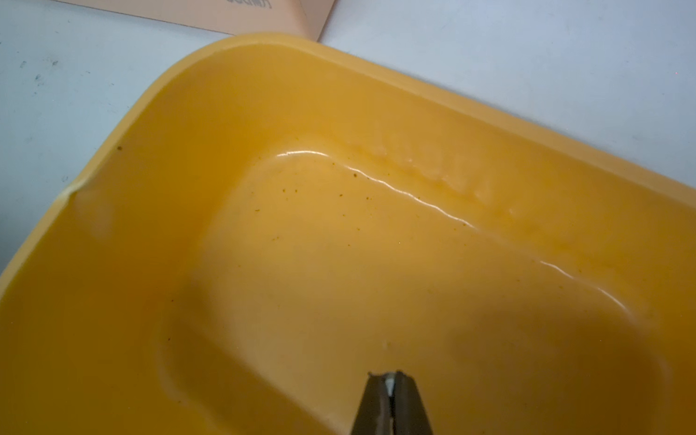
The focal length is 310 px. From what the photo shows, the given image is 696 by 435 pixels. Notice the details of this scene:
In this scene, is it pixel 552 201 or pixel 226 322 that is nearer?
pixel 552 201

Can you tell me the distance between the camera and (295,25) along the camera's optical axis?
0.634ft

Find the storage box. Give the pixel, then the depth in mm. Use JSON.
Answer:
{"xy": [272, 81], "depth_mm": 149}

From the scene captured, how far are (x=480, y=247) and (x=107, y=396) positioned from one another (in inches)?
6.65

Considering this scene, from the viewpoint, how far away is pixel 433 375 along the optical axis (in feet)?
0.450

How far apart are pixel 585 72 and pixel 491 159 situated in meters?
0.110

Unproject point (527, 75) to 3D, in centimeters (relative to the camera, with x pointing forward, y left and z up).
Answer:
(17.1, -10.4, 7.7)

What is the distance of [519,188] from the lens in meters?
0.118

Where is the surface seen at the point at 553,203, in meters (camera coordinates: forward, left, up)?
(0.114, -0.080, 0.005)

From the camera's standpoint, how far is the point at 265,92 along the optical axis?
15.5 centimetres

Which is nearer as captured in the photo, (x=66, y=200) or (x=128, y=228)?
(x=66, y=200)

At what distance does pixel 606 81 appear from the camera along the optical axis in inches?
6.32

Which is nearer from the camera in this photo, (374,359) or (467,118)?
(467,118)

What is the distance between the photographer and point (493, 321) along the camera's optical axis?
0.138m

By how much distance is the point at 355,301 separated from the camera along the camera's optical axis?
0.154 metres

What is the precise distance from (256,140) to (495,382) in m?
0.164

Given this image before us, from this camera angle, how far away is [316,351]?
151 mm

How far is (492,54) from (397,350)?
0.544 ft
